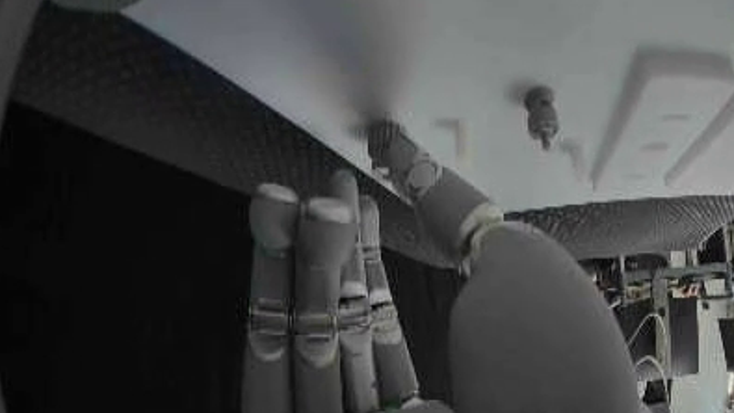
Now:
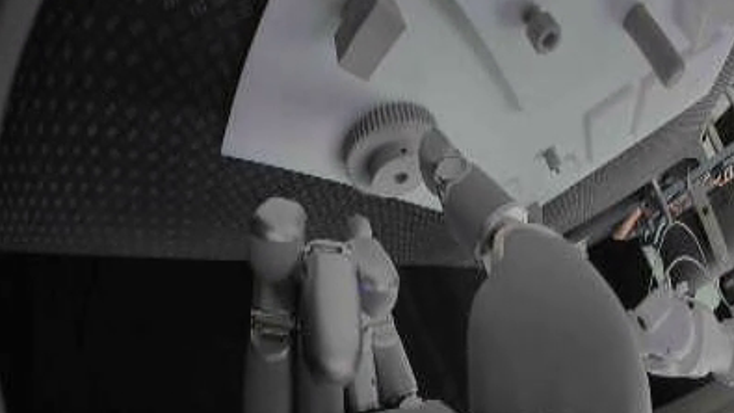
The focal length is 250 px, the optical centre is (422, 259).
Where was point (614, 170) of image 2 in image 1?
[606, 219]
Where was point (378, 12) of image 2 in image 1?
moved
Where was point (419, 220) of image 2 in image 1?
[264, 130]
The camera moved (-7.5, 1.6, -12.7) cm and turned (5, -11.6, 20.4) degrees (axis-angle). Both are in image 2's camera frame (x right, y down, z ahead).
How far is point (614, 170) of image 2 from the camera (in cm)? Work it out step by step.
Match in image 1: (606, 219)
Lens distortion: too large to triangulate
Estimated depth ≈ 34.6 cm
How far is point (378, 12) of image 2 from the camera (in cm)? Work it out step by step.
Match in image 1: it moved, so can't triangulate
Estimated depth ≈ 5.8 cm
